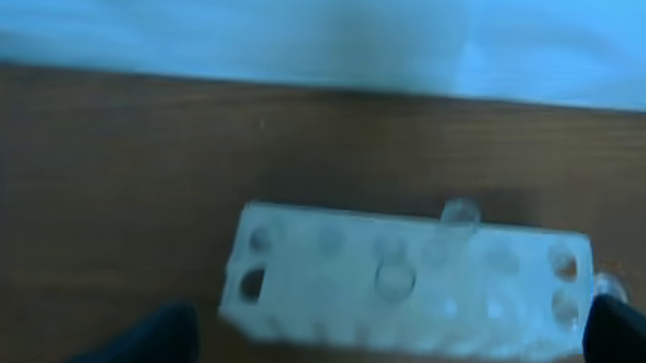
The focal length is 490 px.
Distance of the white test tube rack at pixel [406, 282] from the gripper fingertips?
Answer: 13.9 cm.
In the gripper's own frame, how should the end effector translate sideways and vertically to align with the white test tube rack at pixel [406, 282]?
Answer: Right: 0.5 cm; down: 8.7 cm.
